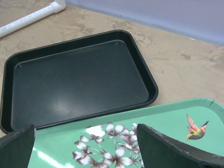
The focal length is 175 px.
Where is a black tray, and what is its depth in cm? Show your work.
Position in the image: (74, 80)
Edges: (1, 95), (146, 65)
Size in pixels = sqrt((146 - 1)^2 + (95 - 65)^2) = 148 px
Real size ≈ 34.1 cm
Distance = focal length * real size / size in pixels = 175 * 34.1 / 148 = 40.3 cm
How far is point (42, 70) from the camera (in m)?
0.46
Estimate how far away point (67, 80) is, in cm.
43.2
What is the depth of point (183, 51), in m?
0.43
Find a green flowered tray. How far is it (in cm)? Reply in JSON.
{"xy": [219, 133], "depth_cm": 31.8}
